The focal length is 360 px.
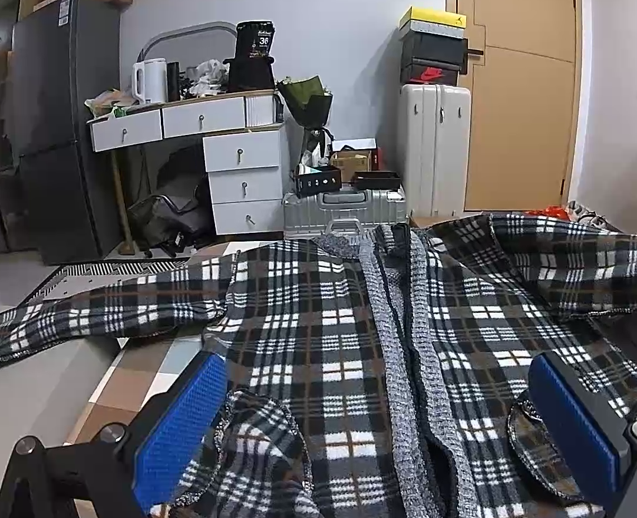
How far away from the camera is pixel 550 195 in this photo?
179.6 centimetres

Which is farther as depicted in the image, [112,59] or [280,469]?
[112,59]

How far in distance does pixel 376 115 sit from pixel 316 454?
5.557 feet

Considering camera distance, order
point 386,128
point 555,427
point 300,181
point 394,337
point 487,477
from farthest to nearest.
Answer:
point 386,128
point 300,181
point 394,337
point 487,477
point 555,427

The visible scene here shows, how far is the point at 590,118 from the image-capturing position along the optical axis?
1509mm

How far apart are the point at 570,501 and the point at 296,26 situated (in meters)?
1.90

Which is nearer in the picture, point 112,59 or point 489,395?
point 489,395

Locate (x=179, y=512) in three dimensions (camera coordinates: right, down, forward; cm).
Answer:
(-10.7, 17.7, 20.2)

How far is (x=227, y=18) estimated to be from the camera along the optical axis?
4.942ft

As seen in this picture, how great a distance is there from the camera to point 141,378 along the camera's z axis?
0.36 meters

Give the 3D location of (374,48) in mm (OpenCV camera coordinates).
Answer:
(236, -1013, 1549)

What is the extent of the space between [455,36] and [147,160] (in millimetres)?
1634

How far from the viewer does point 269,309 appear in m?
0.46

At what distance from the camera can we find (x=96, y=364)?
0.36 metres

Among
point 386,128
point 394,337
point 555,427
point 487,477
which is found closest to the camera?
point 555,427

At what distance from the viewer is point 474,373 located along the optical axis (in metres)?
0.33

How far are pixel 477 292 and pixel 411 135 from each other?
1.02 metres

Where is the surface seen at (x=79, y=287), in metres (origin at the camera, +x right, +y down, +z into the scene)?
(-1.079, 0.127, 1.385)

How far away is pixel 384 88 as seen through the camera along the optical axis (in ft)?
5.37

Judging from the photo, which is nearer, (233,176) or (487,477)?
(487,477)

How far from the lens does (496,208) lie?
1.87 meters

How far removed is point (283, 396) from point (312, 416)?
0.123ft

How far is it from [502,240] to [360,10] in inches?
59.97
